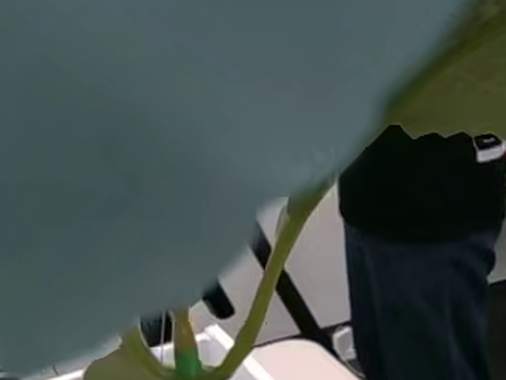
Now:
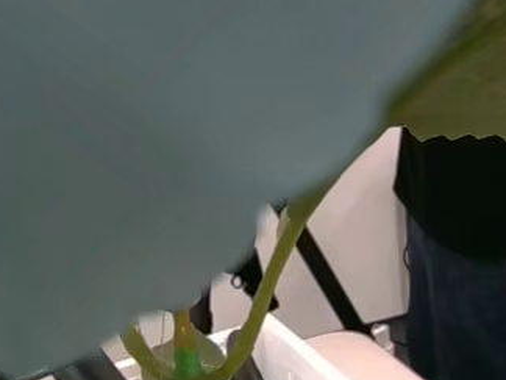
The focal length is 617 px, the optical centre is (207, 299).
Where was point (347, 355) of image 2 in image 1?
[298, 364]
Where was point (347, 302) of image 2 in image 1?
[304, 307]
